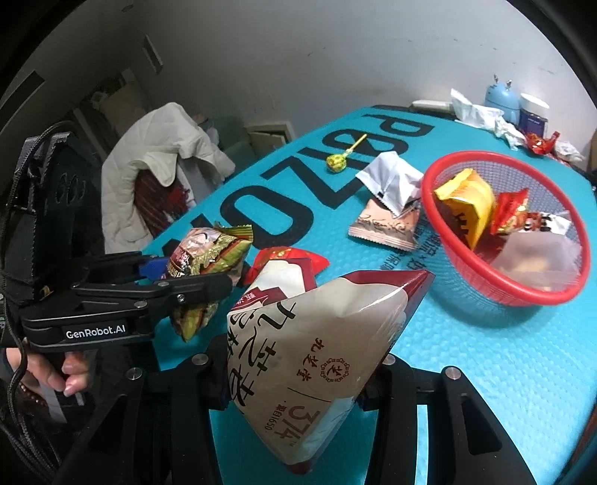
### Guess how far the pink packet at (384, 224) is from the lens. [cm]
19.2

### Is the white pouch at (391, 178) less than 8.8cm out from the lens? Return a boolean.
false

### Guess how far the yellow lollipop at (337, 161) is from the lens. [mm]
297

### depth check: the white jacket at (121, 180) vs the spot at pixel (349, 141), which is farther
white jacket at (121, 180)

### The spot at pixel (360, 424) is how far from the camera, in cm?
11.7

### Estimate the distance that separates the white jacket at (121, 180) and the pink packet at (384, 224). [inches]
33.9

